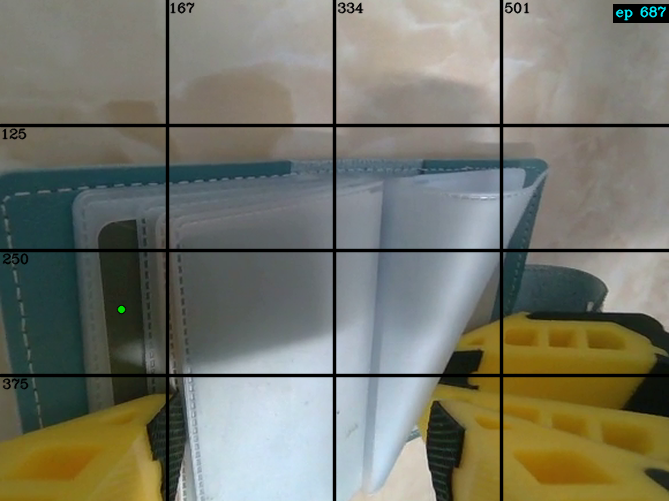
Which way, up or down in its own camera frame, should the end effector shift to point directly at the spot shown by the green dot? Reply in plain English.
In the wrist camera frame, the gripper points at the spot shown by the green dot by going up.
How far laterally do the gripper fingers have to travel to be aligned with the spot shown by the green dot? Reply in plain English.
In the left-right direction, the spot shown by the green dot is displaced from the claw by 3.5 centimeters to the left.
